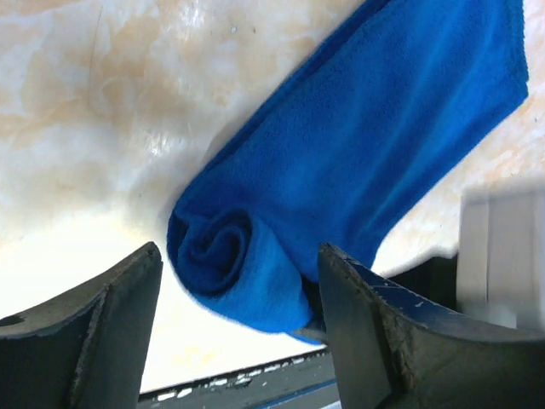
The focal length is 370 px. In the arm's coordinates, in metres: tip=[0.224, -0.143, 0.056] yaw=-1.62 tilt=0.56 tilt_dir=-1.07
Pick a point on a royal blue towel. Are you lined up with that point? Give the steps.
Royal blue towel: pixel (366, 153)
Where the gripper would land: (197, 200)
Gap right in the picture ≈ 0.103 m
Gap up in the picture ≈ 0.006 m
Picture right, in the arm's axes = (cos(yaw), sin(yaw)) = (cos(-1.62), sin(-1.62)) = (-0.049, -0.999)
Picture up, in the arm's axes = (-sin(yaw), cos(yaw)) = (0.999, -0.049)
Move = gap right × picture right + gap up × picture up = 0.103 × (-0.049, -0.999) + 0.006 × (0.999, -0.049) = (0.001, -0.103) m
New position = tip + move = (0.224, -0.143) + (0.001, -0.103) = (0.225, -0.246) m
Distance to move = √(0.001² + (-0.103)²) = 0.103 m
Lined up (within 0.02 m)? 0.103 ≥ 0.02, so no
